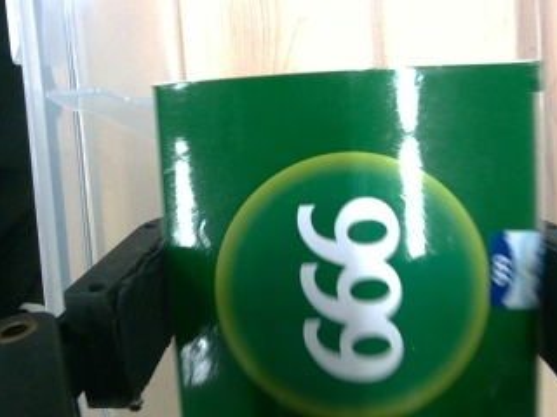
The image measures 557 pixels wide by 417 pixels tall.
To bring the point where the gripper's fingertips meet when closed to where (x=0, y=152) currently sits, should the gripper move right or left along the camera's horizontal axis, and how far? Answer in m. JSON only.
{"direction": "left", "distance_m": 0.156}

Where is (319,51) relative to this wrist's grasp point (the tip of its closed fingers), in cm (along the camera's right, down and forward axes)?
(0.1, -8.1, 6.2)

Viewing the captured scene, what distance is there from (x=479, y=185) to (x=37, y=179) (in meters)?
0.187

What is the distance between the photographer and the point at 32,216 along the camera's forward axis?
0.798 ft

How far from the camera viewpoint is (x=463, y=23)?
170 mm

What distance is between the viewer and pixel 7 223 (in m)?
0.232

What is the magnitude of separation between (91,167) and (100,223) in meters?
0.026

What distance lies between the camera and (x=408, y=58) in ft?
0.564

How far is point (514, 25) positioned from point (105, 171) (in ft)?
0.666

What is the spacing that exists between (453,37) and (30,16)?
19.3 centimetres

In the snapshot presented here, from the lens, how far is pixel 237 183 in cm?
7.1

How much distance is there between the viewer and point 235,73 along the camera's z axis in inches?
6.87

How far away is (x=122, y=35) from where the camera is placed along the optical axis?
0.176 m

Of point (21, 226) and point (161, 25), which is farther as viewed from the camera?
point (21, 226)

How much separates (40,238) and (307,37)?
15.4cm

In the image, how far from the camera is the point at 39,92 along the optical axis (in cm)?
18.0

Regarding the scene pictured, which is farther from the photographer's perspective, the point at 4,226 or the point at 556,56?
the point at 4,226

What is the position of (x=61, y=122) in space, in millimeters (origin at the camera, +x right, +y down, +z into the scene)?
(-98, -39, 179)

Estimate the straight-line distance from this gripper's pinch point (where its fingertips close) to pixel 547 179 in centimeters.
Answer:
12.9

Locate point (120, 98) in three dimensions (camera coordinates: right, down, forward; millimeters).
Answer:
(-71, -50, 177)

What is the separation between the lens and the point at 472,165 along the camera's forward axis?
0.219 ft

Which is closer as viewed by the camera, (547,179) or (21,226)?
(547,179)

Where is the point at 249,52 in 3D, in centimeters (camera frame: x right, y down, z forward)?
(-1.3, -7.1, 17.4)

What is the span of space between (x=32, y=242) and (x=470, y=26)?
28.7 centimetres
